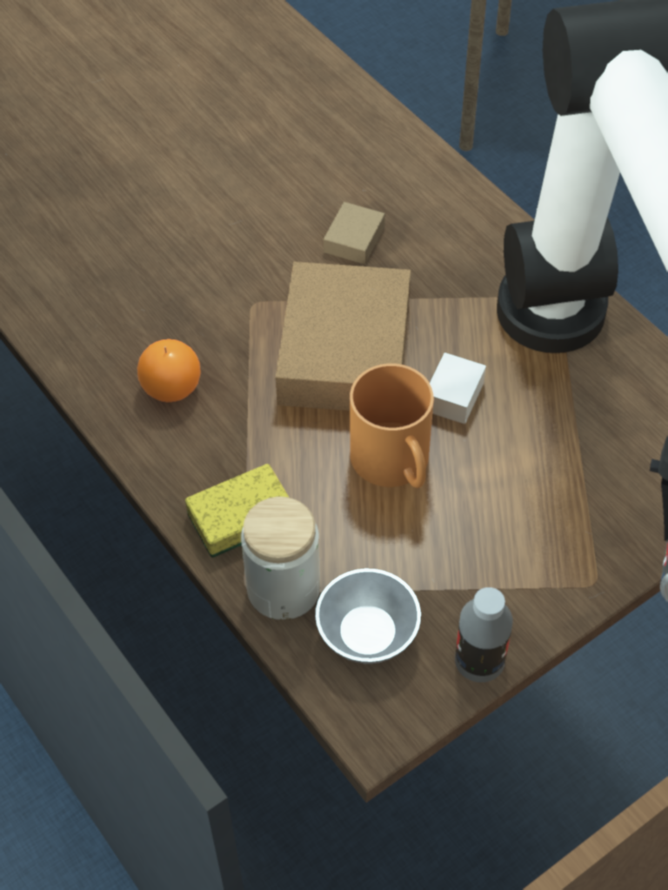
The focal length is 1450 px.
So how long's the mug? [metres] ~0.14 m.
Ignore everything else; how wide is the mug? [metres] ~0.09 m.
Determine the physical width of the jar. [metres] ~0.08 m.
